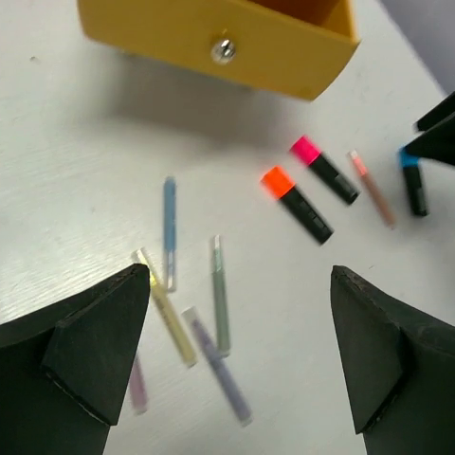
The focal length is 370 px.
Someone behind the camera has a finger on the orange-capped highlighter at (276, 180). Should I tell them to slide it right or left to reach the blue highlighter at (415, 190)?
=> Right.
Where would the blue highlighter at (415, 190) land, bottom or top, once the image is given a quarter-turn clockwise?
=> Bottom.
